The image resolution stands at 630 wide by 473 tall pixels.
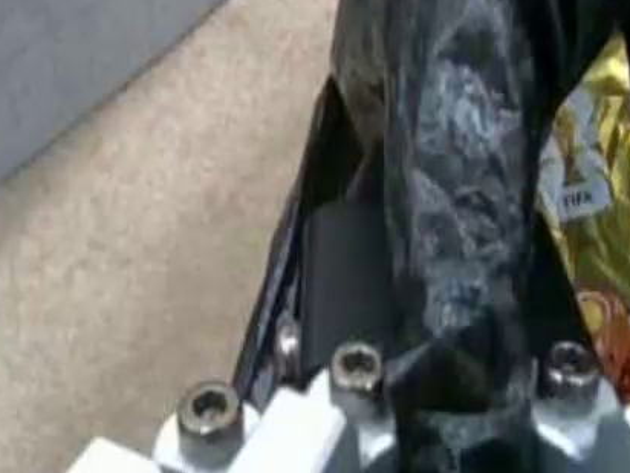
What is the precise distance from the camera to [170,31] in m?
0.581

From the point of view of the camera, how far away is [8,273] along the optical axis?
499 mm

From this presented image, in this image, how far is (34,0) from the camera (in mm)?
476

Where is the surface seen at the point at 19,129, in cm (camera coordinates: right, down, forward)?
(-20.0, -5.5, 51.4)

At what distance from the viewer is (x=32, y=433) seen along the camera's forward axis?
0.448 metres

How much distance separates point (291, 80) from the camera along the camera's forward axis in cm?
58.1

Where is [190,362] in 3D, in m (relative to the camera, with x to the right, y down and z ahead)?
(-0.076, 0.058, 0.472)

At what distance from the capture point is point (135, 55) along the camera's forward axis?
565 mm

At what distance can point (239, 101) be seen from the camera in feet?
1.872

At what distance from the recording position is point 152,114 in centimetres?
56.4

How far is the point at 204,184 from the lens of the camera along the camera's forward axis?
53.5cm

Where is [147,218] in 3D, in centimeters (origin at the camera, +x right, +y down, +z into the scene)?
(-11.4, -1.0, 52.0)
